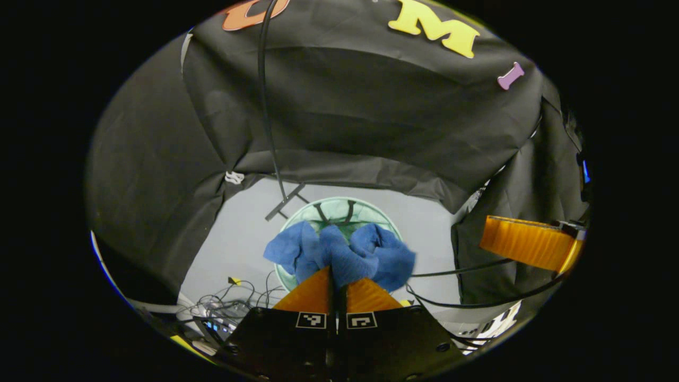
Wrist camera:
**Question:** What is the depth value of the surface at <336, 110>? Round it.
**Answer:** 61 cm.

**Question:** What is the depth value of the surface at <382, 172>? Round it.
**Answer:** 92 cm.

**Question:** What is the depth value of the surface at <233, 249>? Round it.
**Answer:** 88 cm.

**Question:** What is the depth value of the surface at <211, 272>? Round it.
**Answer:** 80 cm.

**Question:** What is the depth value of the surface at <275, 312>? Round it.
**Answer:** 7 cm.

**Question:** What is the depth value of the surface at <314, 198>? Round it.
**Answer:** 101 cm.

